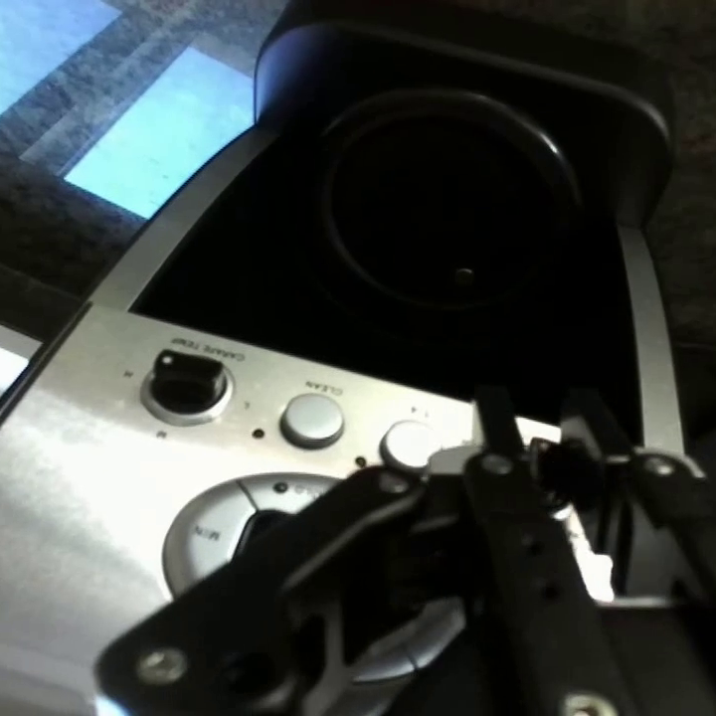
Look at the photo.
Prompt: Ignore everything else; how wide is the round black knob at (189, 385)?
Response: 19 millimeters.

